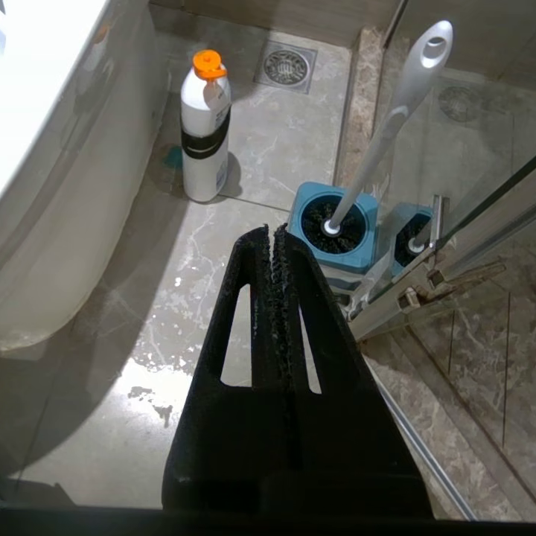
camera depth of the round floor drain near (286, 65) (centimeters) = 82.6
the white bottle near (207, 91) to the round floor drain near (286, 65) dist (centimeters) = 37.2
the white bottle width (real) (centimeters) = 5.5
